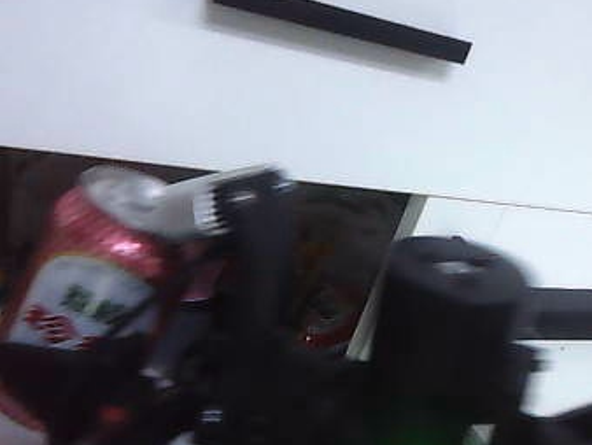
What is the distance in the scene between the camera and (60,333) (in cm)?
34.5

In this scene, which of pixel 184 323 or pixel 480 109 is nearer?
pixel 184 323

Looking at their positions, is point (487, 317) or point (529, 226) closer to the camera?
point (487, 317)

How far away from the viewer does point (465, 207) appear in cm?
52.4

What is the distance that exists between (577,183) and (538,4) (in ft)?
0.490

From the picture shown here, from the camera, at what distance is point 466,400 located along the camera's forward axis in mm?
288

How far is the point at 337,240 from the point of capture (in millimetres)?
1000

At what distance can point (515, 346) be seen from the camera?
0.938ft

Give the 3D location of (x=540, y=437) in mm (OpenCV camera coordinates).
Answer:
(97, 86, 304)

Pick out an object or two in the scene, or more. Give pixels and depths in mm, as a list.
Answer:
- can (95, 288): 336 mm

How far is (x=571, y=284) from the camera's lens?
2.024ft

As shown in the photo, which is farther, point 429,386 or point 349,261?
point 349,261

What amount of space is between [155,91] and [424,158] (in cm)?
17.0

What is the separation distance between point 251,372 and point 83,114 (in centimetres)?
15.3

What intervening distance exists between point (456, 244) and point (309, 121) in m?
0.145

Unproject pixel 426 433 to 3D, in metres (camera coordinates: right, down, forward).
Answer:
(0.050, 0.081, 0.298)

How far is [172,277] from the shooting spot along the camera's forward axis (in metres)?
0.340

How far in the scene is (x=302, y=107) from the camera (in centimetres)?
43.7
